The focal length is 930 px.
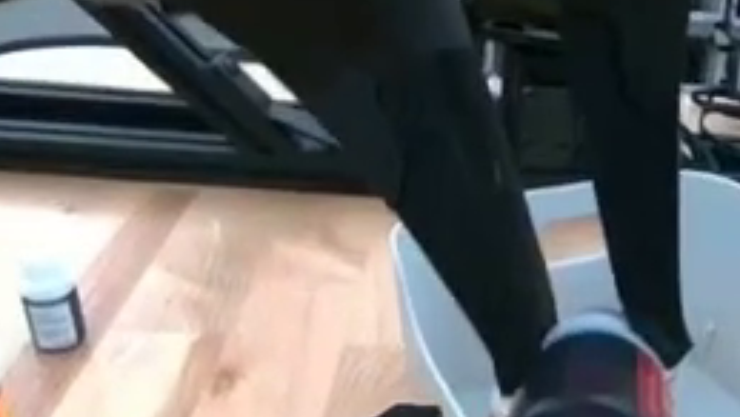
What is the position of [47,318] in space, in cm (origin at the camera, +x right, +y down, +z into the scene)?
(-11.7, 4.2, 37.5)

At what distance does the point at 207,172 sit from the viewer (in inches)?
19.61

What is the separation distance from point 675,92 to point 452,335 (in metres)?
0.236

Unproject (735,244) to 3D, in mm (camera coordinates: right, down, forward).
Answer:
(136, 13, 326)

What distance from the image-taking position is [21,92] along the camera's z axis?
0.550 m

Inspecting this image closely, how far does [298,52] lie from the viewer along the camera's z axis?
115 millimetres

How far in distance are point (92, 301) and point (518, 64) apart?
0.220 meters

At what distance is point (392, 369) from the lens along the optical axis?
1.203ft

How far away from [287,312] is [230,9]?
0.977ft

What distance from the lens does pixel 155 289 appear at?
419mm

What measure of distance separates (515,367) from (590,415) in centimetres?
3.0

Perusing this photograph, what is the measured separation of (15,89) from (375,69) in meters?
0.474

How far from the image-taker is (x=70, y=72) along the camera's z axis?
0.598 meters

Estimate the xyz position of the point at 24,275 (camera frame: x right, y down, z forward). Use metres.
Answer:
(-0.123, 0.026, 0.373)

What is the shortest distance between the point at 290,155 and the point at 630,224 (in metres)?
0.382

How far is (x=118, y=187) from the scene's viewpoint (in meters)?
0.501

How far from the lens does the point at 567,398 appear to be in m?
0.096

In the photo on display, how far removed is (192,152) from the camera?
0.496m
